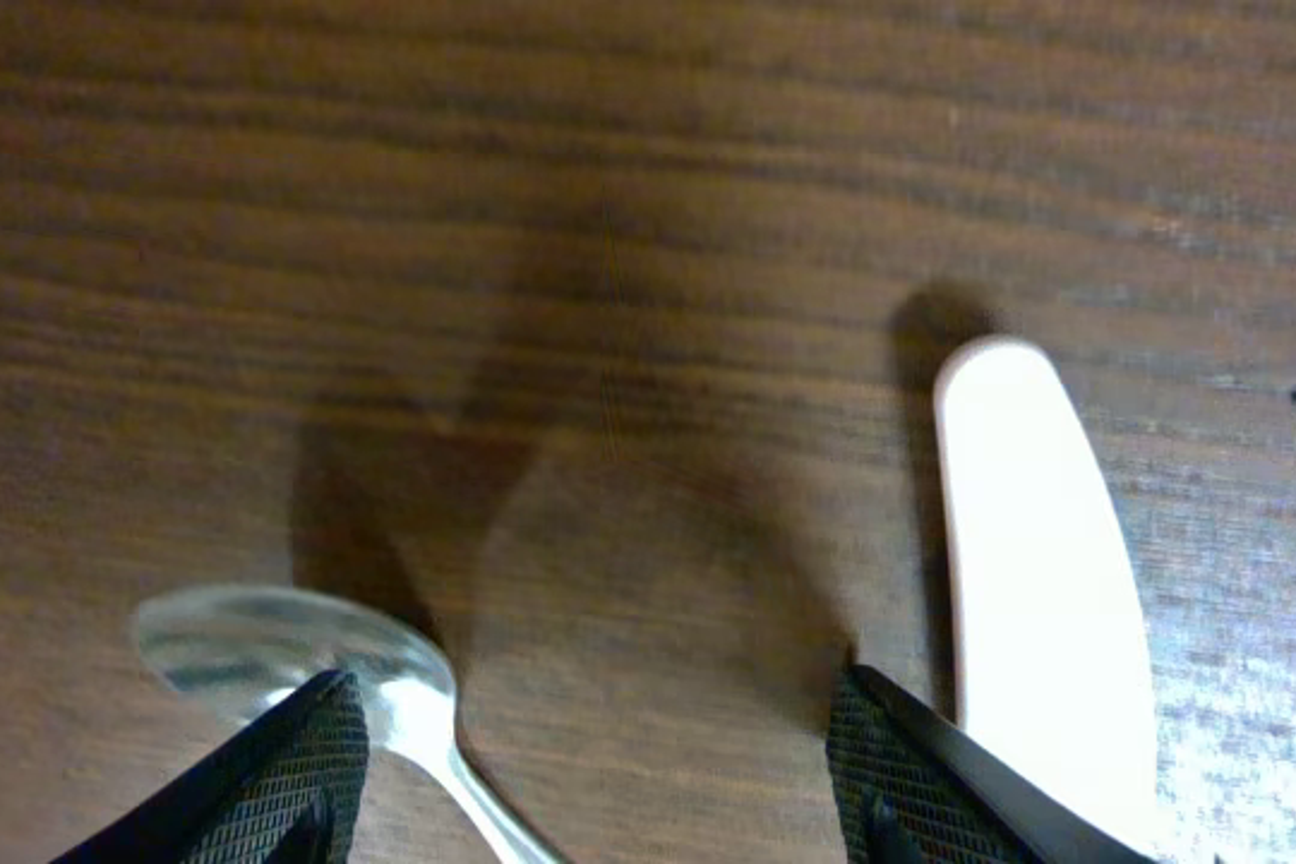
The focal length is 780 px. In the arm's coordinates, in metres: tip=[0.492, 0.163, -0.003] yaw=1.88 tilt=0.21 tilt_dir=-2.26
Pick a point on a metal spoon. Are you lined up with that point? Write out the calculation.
Metal spoon: pixel (234, 639)
Going straight down, the gripper lands at: (598, 687)
Error right in the picture ≈ -0.048 m
Error up in the picture ≈ 0.004 m
Picture right, in the arm's axes = (cos(yaw), sin(yaw)) = (cos(1.88), sin(1.88)) = (-0.304, 0.953)
Picture up, in the arm's axes = (-sin(yaw), cos(yaw)) = (-0.953, -0.304)
Move = error right × picture right + error up × picture up = -0.048 × (-0.304, 0.953) + 0.004 × (-0.953, -0.304) = (0.011, -0.047) m
Goal = tip + move = (0.492, 0.163) + (0.011, -0.047) = (0.503, 0.116) m
Length of the move = √(0.011² + (-0.047)²) = 0.048 m
Lined up (within 0.02 m)? 0.048 ≥ 0.02, so no
